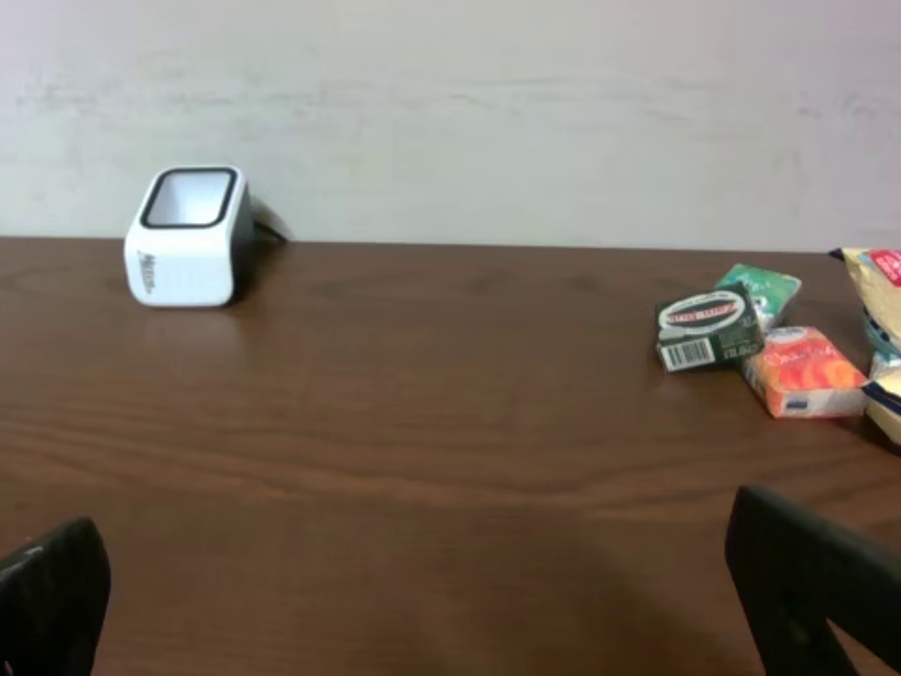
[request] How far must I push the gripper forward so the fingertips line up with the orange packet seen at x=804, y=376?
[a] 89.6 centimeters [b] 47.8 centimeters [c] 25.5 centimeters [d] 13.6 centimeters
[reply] [c]
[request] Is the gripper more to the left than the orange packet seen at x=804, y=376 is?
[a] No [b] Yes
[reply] [b]
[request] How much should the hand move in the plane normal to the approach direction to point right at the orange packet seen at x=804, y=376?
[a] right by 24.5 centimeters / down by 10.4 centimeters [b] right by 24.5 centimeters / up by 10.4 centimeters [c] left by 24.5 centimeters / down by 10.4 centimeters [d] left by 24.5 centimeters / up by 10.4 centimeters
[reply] [a]
